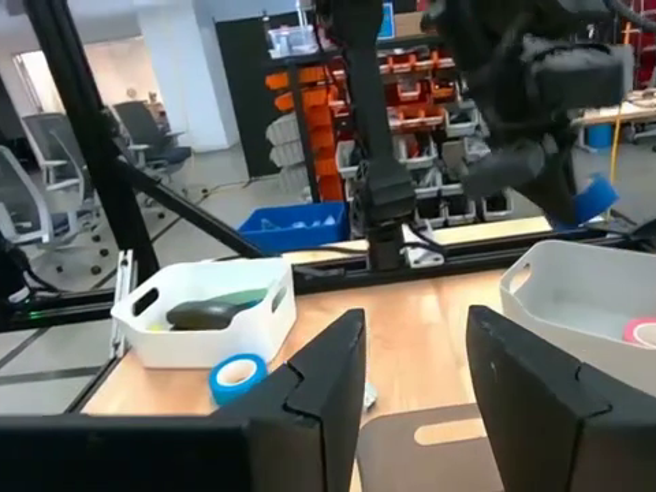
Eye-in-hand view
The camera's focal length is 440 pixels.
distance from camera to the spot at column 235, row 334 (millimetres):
505
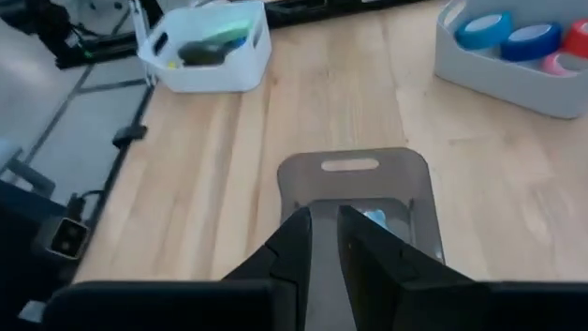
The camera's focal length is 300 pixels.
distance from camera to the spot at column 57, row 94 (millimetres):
2357
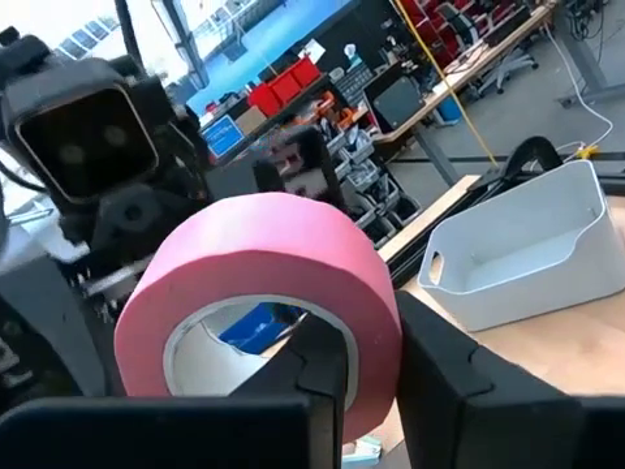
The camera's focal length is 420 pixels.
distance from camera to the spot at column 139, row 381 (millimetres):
89
